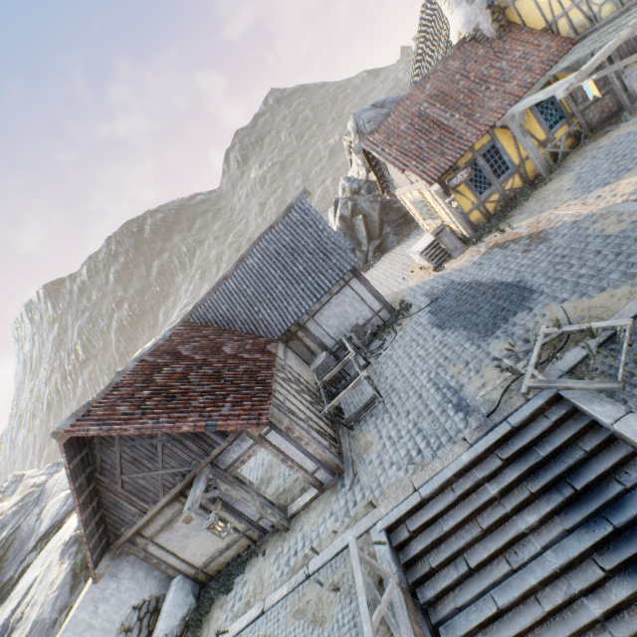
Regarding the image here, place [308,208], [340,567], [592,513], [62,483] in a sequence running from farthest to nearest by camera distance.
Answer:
1. [62,483]
2. [308,208]
3. [340,567]
4. [592,513]

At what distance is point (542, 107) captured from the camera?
38.1 feet

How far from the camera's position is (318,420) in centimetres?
977

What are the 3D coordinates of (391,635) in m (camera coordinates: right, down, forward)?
(1.17, 5.07, 5.09)

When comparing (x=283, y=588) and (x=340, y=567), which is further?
(x=283, y=588)

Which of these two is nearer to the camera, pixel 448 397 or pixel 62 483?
pixel 448 397

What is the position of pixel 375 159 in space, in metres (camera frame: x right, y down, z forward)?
(2.56, -7.10, 14.25)

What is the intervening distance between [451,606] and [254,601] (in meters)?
4.80

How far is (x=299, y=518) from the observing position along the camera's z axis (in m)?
8.68

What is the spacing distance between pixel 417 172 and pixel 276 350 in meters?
8.45

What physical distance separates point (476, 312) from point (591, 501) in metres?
5.26

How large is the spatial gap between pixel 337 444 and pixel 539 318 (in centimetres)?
630

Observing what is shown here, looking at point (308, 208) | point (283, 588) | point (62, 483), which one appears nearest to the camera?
point (283, 588)

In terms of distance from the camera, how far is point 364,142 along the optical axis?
1325cm

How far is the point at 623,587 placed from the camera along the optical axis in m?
4.68

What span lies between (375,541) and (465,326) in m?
6.03

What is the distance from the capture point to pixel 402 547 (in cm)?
636

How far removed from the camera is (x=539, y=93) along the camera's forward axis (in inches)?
385

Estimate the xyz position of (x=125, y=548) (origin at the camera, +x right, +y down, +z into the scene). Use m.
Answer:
(-5.28, 6.32, 8.73)

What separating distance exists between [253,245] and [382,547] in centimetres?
1109

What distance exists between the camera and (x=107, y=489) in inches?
309

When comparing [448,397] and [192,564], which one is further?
[192,564]

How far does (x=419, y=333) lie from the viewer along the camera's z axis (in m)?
10.8
